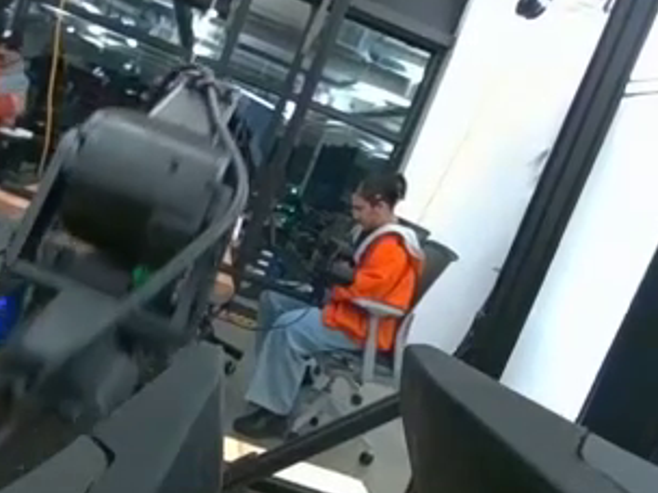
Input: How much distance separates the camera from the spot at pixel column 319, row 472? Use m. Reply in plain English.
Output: The camera is separated from the spot at pixel column 319, row 472 by 0.90 m.
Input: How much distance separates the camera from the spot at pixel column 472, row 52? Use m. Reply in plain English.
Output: The camera is separated from the spot at pixel column 472, row 52 by 4.28 m.
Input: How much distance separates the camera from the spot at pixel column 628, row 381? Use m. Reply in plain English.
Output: The camera is separated from the spot at pixel column 628, row 381 by 2.90 m.
